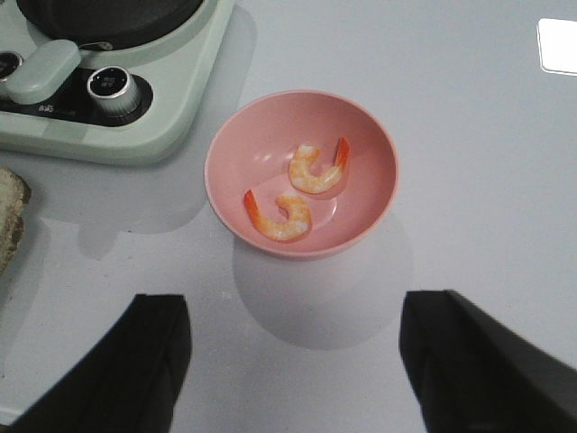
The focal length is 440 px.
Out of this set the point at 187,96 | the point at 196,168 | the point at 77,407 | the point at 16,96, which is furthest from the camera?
the point at 196,168

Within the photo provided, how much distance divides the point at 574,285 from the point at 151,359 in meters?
0.332

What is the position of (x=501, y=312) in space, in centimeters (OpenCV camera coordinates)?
(15.2, 7.5, 31.4)

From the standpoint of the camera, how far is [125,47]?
35.8 cm

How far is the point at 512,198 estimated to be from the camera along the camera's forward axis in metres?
0.355

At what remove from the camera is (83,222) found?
360mm

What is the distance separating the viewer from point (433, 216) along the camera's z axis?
35.0 centimetres

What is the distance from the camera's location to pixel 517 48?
0.428 m

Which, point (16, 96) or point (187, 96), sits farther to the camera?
point (187, 96)

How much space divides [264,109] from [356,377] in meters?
0.202

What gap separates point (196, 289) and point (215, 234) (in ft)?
0.147

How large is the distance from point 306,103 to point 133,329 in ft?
0.890

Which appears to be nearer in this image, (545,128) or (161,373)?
(161,373)

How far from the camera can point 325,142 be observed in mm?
356

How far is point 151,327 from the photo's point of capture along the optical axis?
9.7 centimetres

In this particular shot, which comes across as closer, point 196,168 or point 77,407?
point 77,407

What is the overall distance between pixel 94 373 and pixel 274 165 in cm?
28.4

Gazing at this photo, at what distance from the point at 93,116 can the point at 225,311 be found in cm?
17.4

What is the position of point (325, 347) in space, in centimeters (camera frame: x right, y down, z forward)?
(2.7, 9.8, 30.8)

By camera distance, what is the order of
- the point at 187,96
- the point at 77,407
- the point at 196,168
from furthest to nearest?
1. the point at 196,168
2. the point at 187,96
3. the point at 77,407

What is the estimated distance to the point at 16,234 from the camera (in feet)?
1.077

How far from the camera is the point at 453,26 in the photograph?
0.444m

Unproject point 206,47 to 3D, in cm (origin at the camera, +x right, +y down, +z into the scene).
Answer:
(-6.5, -12.9, 36.1)
